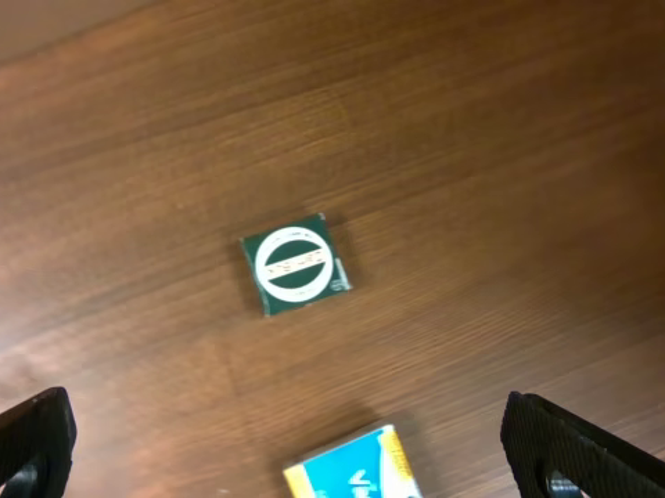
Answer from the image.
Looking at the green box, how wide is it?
Approx. 6.4cm.
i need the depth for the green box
Approx. 33.3cm.
